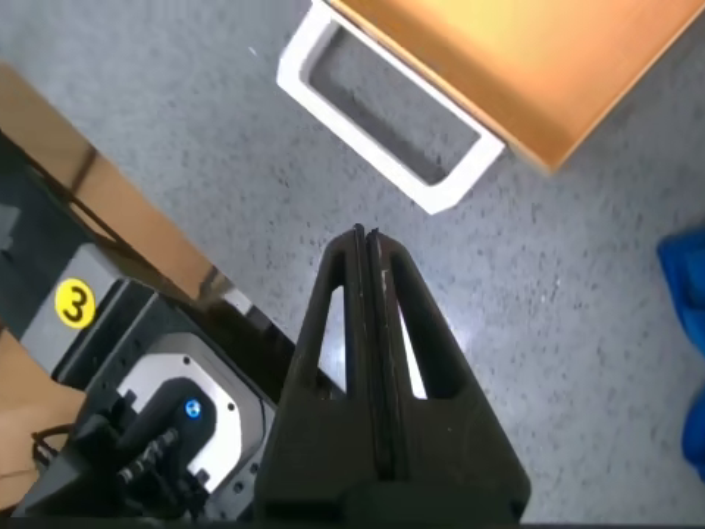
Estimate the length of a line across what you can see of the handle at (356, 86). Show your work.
Real size ≈ 14.6 cm
Edges: (294, 34), (473, 184)
Apparent size = √((473 - 294)² + (184 - 34)²) = 234 px
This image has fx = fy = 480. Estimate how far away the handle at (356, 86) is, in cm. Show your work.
Depth = focal length × real size / apparent size = 480 × 14.6 / 234 = 29.9 cm
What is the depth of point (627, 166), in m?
0.28
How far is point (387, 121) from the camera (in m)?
0.32
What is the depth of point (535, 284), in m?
0.30
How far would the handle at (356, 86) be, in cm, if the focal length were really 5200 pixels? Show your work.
Depth = focal length × real size / apparent size = 5200 × 14.6 / 234 = 324.4 cm
